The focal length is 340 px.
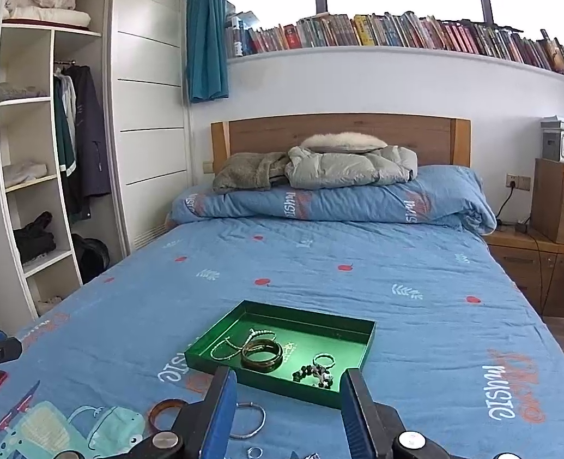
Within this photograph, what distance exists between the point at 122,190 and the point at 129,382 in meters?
1.371

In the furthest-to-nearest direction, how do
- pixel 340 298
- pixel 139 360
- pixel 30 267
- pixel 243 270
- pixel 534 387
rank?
pixel 30 267 > pixel 243 270 > pixel 340 298 > pixel 139 360 > pixel 534 387

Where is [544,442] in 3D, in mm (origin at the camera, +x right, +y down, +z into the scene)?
(386, 286, 299)

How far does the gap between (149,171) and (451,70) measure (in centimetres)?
187.0

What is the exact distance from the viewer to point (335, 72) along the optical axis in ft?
6.128

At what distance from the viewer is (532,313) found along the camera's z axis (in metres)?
0.674

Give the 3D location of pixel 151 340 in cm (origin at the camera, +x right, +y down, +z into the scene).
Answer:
(-28.4, 23.0, 65.6)

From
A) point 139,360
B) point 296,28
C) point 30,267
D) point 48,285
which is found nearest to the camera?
point 139,360

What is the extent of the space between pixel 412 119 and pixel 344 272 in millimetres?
1230

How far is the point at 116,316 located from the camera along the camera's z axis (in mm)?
770

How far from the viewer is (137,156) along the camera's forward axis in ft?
5.777

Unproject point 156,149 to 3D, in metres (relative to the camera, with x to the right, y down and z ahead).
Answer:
(-0.762, -0.509, 1.928)

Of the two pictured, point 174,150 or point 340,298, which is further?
point 174,150

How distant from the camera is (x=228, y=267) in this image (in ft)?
3.389

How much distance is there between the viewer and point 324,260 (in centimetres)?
107.2

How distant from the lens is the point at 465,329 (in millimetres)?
626

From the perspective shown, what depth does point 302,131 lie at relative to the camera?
6.438ft

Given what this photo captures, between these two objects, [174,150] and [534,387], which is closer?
[534,387]

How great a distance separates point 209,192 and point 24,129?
106.9 cm

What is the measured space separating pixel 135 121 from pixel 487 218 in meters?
1.886

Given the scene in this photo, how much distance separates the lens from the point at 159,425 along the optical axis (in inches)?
16.68

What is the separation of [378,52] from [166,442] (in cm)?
212.1

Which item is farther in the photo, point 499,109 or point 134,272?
point 499,109
